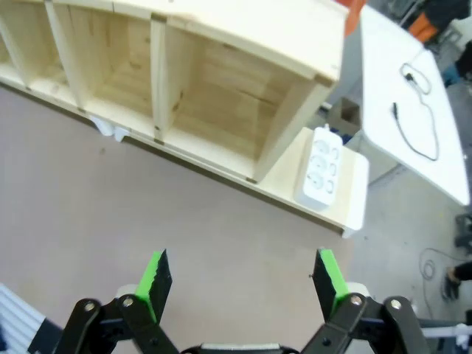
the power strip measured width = 3 inches
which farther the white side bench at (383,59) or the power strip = the white side bench
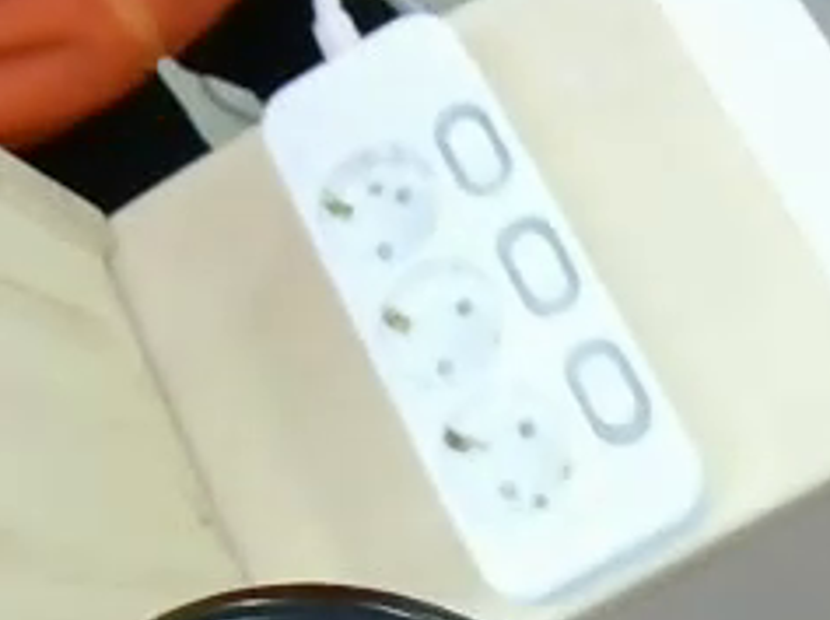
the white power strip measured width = 3 inches
